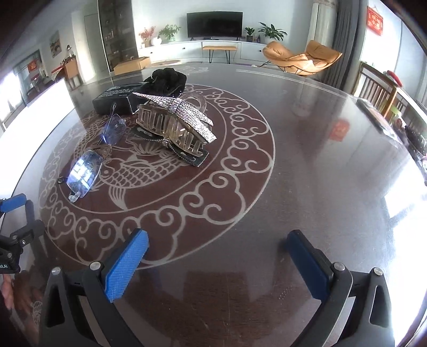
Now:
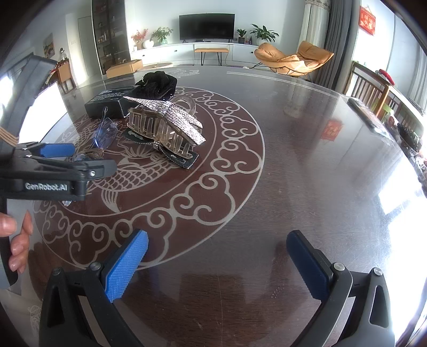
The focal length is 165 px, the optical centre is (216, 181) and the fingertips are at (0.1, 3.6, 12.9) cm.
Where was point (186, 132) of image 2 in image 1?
[197, 130]
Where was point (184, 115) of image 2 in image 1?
[195, 112]
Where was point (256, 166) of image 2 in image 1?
[267, 166]
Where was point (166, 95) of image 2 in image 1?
[176, 92]
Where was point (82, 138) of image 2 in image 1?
[90, 134]
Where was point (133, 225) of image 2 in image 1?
[140, 223]
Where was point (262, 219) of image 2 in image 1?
[272, 219]
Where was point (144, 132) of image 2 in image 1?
[153, 128]
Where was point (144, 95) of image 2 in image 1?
[153, 91]
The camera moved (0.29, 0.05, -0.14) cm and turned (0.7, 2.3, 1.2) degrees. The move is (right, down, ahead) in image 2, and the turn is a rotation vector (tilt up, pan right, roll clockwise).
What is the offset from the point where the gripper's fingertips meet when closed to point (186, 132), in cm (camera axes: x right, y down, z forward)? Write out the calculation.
Match in image 1: (197, 130)
Lens distortion: small
Without the rotation = (197, 130) rotated by (-0.7, -2.3, -1.2) degrees = (189, 132)
Shift in x = 189 - 186 = 3 px, too small to triangulate
Depth ≈ 12.0 cm
Right of the camera = (x - centre x) · depth / focal length = (186 - 216) · 12.0 / 165 = -2.2 cm
Down from the camera = (y - centre y) · depth / focal length = (132 - 181) · 12.0 / 165 = -3.6 cm
Offset = (right, down, depth) - fingertips = (-2.2, -3.6, 12.0) - (0.1, 3.6, 12.9) = (-2.3, -7.2, -0.9) cm
Between the fingers? no
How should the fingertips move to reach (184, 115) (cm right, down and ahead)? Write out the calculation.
Match in image 1: (195, 112)
Lens distortion: small
Without the rotation = (195, 112) rotated by (-0.7, -2.3, -1.2) degrees = (187, 114)
Shift in x = 187 - 184 = 3 px, too small to triangulate
Depth ≈ 12.7 cm
Right of the camera ≈ -2.6 cm
Down from the camera ≈ -5.4 cm
Offset = (right, down, depth) - fingertips = (-2.6, -5.4, 12.7) - (0.1, 3.6, 12.9) = (-2.7, -9.0, -0.2) cm
Between the fingers? no
